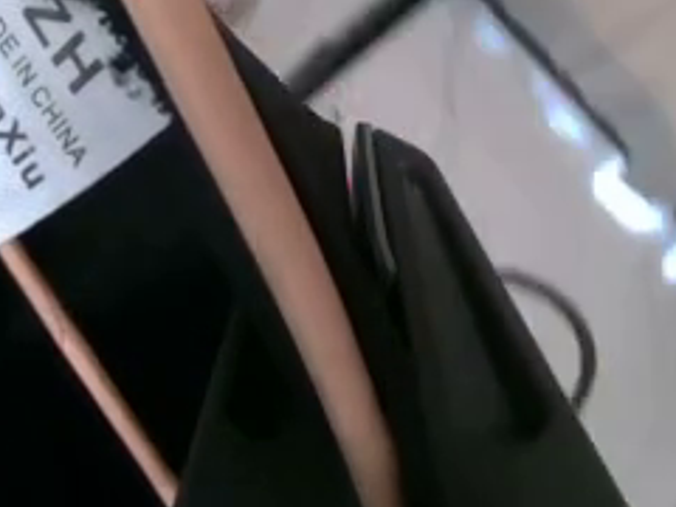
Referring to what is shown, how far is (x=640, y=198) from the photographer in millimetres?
1613

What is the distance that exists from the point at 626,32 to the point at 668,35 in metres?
0.065

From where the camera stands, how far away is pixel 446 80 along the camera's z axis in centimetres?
147.0

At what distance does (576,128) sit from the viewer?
157.7 centimetres

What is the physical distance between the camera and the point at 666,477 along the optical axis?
150.6cm

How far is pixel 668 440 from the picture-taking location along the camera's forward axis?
1.528 m

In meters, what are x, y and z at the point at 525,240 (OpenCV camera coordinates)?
(0.294, -0.023, 1.480)

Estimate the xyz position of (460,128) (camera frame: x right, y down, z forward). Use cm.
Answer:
(19.3, -20.2, 146.6)

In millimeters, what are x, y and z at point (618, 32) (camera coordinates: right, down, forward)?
(447, -356, 1478)

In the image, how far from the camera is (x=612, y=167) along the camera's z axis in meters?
1.597

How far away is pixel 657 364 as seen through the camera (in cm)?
155.3

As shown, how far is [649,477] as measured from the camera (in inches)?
58.63

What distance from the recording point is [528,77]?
155.3 cm
